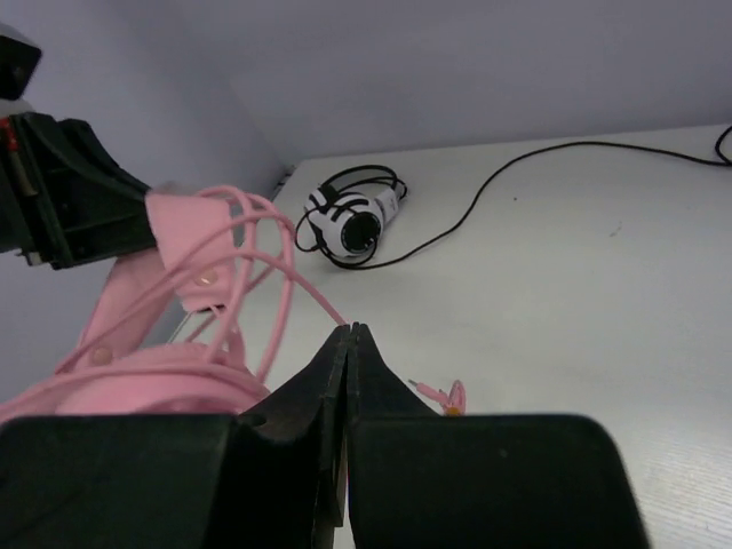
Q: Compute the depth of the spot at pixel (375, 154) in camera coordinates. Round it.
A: 34 inches.
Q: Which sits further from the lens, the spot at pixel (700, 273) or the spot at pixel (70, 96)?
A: The spot at pixel (70, 96).
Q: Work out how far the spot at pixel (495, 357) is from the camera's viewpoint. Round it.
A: 20 inches.
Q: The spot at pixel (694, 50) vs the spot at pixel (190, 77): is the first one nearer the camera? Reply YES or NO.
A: YES.
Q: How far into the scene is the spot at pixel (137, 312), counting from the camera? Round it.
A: 12 inches.
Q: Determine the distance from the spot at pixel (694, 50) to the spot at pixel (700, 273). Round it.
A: 11 inches.
